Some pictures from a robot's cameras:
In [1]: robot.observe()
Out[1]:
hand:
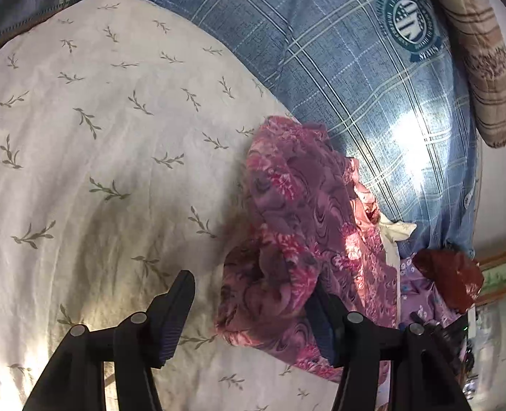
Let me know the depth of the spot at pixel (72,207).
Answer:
About 96 millimetres.
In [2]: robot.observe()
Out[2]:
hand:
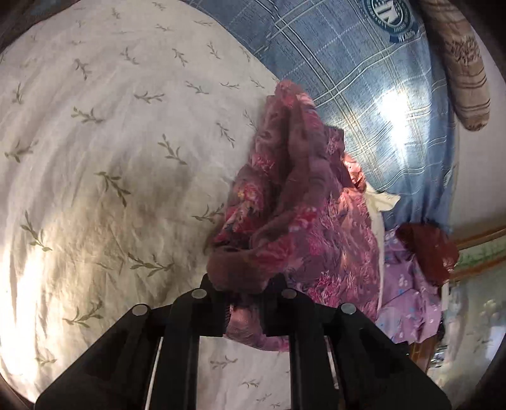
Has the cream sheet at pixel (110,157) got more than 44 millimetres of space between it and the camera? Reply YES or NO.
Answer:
YES.
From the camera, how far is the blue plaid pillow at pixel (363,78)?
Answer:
About 233 millimetres.
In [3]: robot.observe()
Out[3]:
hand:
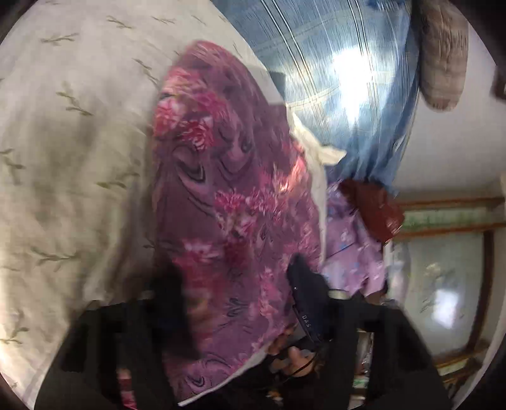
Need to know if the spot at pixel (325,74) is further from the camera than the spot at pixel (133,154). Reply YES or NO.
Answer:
YES.
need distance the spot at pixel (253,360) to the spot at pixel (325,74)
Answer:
About 517 millimetres.
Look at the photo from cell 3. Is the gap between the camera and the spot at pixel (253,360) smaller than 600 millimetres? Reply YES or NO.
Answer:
YES.
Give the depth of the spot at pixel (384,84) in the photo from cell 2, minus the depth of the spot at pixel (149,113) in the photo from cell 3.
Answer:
123 millimetres.
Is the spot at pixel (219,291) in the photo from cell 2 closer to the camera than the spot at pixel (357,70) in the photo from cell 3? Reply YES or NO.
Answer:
YES.
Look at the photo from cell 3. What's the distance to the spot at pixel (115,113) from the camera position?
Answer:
About 88 millimetres.
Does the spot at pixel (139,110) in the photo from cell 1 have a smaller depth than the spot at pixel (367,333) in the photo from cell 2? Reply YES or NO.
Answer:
NO.
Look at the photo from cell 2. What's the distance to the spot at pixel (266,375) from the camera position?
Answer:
About 154 millimetres.
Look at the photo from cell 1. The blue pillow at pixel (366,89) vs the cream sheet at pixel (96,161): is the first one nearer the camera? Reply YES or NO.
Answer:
NO.
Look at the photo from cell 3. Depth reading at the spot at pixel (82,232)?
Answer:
About 75 millimetres.
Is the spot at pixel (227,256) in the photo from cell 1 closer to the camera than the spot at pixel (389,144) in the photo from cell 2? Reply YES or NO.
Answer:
YES.
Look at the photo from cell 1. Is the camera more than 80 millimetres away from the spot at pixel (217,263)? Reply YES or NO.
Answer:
YES.
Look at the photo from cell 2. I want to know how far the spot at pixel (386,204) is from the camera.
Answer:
About 419 millimetres.
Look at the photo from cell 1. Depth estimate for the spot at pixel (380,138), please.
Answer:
About 349 millimetres.
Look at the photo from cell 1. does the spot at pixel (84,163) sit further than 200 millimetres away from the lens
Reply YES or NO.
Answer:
NO.
